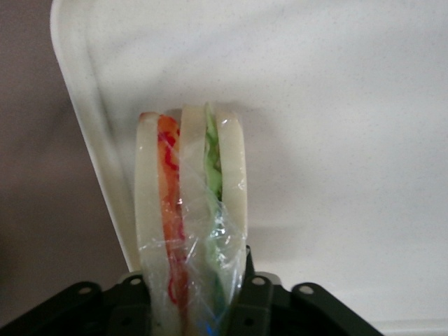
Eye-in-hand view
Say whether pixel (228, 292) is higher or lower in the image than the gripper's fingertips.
lower
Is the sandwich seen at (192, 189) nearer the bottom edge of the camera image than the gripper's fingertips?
no
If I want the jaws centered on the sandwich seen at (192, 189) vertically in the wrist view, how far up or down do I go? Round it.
0.05 m up
